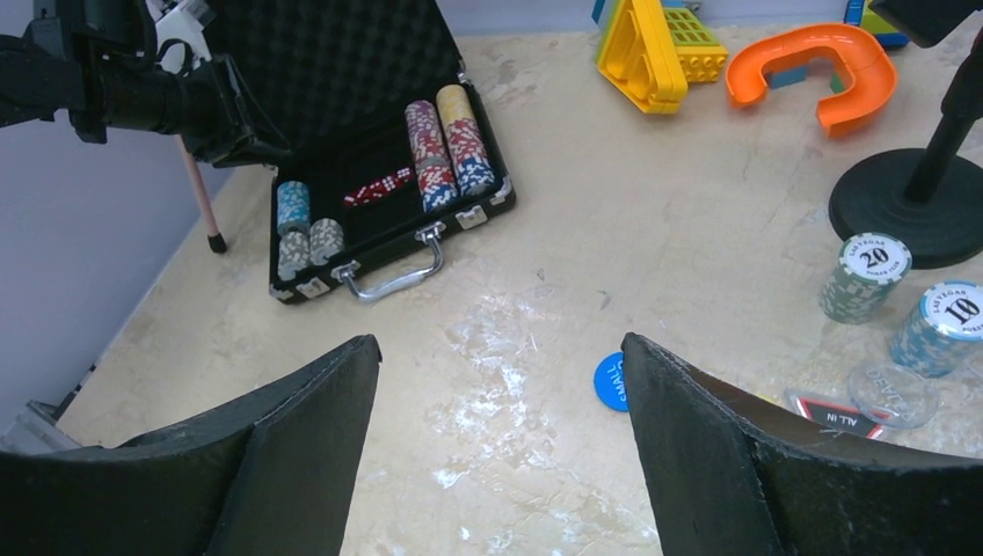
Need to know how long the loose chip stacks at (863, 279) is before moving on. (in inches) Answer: 2.8 in
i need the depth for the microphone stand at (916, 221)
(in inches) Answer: 15.0 in
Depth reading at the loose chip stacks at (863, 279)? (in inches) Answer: 12.9 in
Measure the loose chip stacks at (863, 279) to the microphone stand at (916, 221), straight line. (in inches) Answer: 4.1 in
